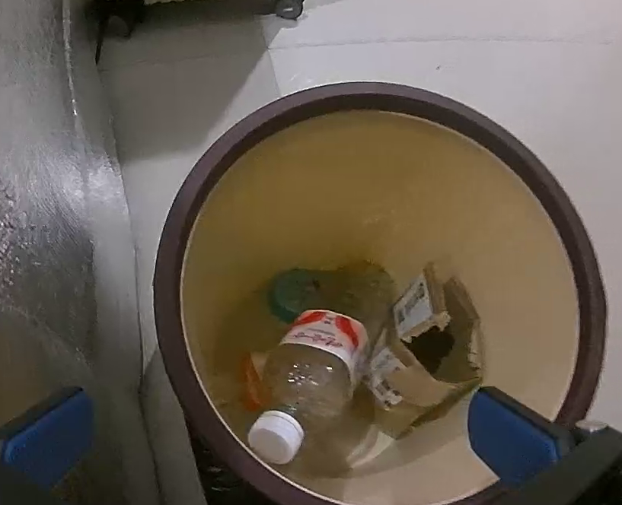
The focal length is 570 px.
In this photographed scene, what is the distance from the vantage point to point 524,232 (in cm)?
34.8

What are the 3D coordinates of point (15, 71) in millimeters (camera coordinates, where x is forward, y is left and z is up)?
(276, 163, 102)

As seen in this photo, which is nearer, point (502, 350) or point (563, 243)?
point (563, 243)

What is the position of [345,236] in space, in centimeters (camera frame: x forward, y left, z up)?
(48.1, -2.9, 1.4)

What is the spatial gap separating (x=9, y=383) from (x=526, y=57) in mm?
1123

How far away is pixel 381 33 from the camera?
101.4 centimetres

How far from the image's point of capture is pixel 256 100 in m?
0.916

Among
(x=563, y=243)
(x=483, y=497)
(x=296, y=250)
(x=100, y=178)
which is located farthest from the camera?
(x=100, y=178)

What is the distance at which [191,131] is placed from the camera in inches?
34.57

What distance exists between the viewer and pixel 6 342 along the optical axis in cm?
21.3

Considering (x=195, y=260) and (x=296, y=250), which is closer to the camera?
(x=195, y=260)

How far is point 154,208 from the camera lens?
2.708 feet

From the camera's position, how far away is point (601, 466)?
3.13 inches

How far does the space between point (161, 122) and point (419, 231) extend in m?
0.575

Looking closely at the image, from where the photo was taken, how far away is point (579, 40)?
1.118m

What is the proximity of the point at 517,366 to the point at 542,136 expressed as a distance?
758 mm

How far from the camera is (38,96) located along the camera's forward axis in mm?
332

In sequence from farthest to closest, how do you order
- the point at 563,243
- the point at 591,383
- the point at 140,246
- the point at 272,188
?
the point at 140,246
the point at 272,188
the point at 563,243
the point at 591,383

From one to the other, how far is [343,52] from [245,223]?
2.271 feet

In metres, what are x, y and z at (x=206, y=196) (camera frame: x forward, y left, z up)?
(0.294, 0.054, 0.029)

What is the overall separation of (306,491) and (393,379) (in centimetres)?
19.2

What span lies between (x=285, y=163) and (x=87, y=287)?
0.603 feet

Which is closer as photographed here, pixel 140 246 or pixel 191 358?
pixel 191 358
